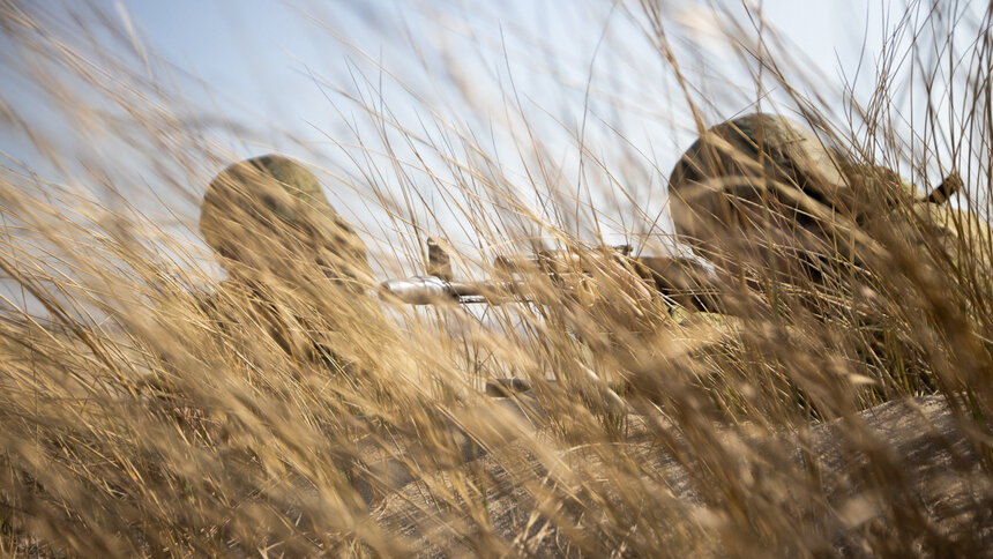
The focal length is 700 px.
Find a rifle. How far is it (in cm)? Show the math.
Position in the image: (560, 275)
Endpoints: (380, 287), (712, 273)
Apparent span = sqrt((712 - 380)**2 + (287 - 273)**2) = 332 px
Actual span ~ 53.8 cm
Depth = focal length * actual span / apparent span = 700 * 53.8 / 332 = 113.4 cm
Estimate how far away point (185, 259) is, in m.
1.29
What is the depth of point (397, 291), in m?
1.17
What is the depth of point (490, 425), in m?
0.78
